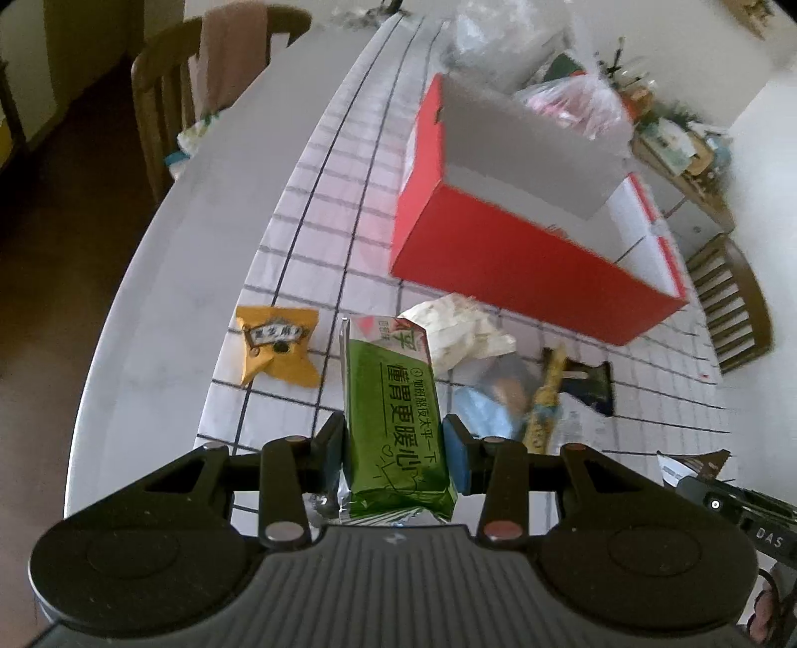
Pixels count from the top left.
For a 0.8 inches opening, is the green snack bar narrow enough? no
